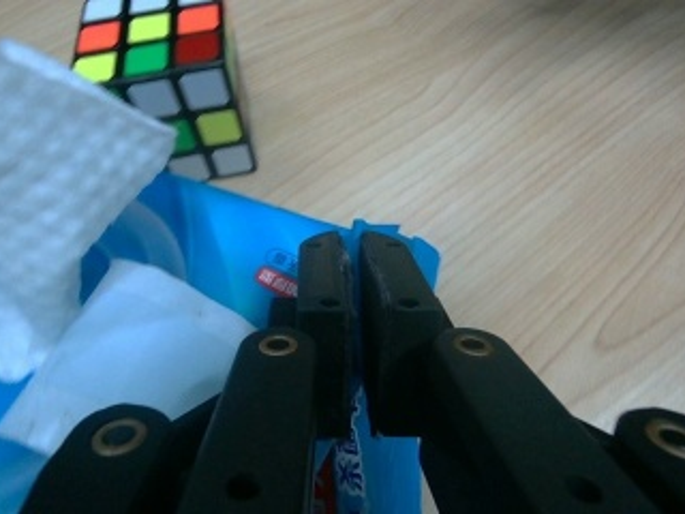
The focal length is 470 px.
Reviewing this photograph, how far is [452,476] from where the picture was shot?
0.066 metres

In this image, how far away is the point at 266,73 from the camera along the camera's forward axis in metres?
0.236

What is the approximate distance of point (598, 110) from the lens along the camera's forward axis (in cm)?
21.6

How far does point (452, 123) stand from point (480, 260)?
7.1cm

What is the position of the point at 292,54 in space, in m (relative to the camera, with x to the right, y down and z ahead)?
(-0.027, -0.107, 0.243)

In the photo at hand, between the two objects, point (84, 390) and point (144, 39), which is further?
point (144, 39)

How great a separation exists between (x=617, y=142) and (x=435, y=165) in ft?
0.255

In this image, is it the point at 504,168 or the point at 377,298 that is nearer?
the point at 377,298

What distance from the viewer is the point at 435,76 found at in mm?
230

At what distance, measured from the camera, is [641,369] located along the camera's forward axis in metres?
0.156

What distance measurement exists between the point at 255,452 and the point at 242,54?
0.237 m

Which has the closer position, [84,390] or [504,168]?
[84,390]

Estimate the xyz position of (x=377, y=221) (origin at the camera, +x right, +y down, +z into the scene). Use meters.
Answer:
(0.014, -0.014, 0.187)

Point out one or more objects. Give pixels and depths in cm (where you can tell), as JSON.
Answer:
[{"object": "blue wrapper", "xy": [227, 238], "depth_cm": 14.6}, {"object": "raised tissue", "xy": [35, 161]}]

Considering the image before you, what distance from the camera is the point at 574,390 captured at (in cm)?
15.3

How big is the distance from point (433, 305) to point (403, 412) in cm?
1.9

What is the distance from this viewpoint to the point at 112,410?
0.059 metres

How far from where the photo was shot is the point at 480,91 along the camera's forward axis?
22.4 cm
